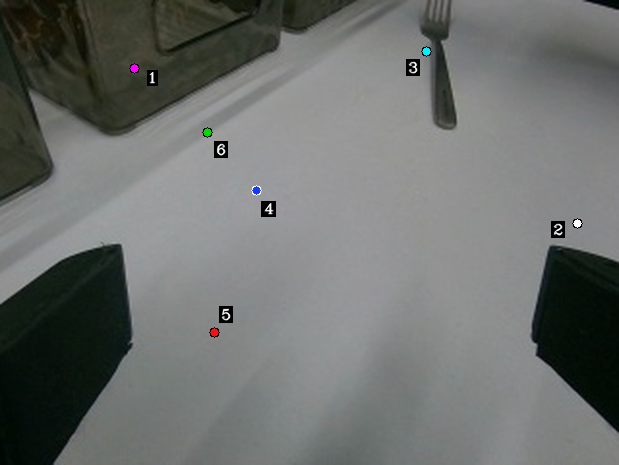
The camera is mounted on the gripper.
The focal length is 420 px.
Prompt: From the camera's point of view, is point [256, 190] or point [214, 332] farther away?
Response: I'd go with point [256, 190].

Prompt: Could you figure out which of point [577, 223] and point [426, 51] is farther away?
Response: Point [426, 51] is the farther one.

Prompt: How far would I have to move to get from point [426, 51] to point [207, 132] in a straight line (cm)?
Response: Around 19.8cm, point to point.

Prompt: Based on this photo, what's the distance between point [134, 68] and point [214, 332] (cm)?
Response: Approximately 13.5cm.

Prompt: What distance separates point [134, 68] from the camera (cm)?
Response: Depth: 19.8cm.

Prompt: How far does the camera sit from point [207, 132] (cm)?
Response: The depth is 22.4cm.

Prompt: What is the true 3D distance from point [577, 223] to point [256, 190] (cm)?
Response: About 16.1cm apart.

